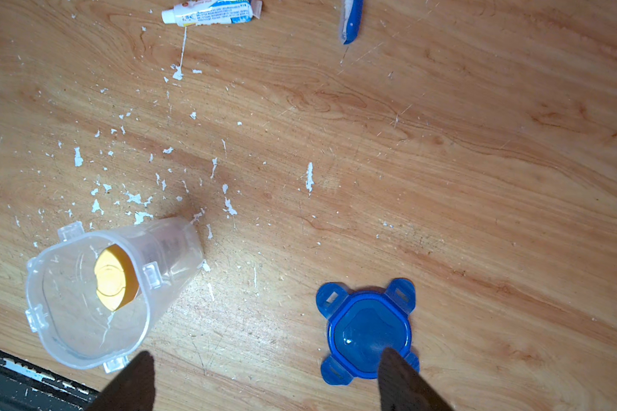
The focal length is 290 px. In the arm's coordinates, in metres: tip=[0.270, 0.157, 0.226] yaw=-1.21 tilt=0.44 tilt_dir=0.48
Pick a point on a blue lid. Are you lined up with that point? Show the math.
Blue lid: pixel (368, 324)
Spot straight below the gripper: (280, 248)
Error right in the image ≈ 0.093 m
Error up in the image ≈ -0.074 m
Image right, in the arm's axes = (cos(yaw), sin(yaw)) = (cos(-1.21), sin(-1.21)) = (0.353, -0.936)
Image up, in the arm's axes = (-sin(yaw), cos(yaw)) = (0.936, 0.353)
Move = error right × image right + error up × image up = 0.093 × (0.353, -0.936) + (-0.074) × (0.936, 0.353) = (-0.036, -0.113) m
Target = tip + move = (0.270, 0.157) + (-0.036, -0.113) = (0.234, 0.044) m
Length of the move = √((-0.036)² + (-0.113)²) = 0.119 m
Lined up (within 0.02 m)? 0.119 ≥ 0.02, so no
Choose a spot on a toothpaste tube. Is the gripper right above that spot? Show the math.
Toothpaste tube: pixel (226, 8)
Spot straight below the gripper: (280, 248)
Error right in the image ≈ -0.055 m
Error up in the image ≈ 0.225 m
Image right, in the arm's axes = (cos(yaw), sin(yaw)) = (cos(-1.21), sin(-1.21)) = (0.353, -0.936)
Image up, in the arm's axes = (-sin(yaw), cos(yaw)) = (0.936, 0.353)
Move = error right × image right + error up × image up = -0.055 × (0.353, -0.936) + 0.225 × (0.936, 0.353) = (0.191, 0.131) m
Target = tip + move = (0.270, 0.157) + (0.191, 0.131) = (0.461, 0.288) m
Length of the move = √(0.191² + 0.131²) = 0.232 m
Lined up (within 0.02 m)? 0.232 ≥ 0.02, so no
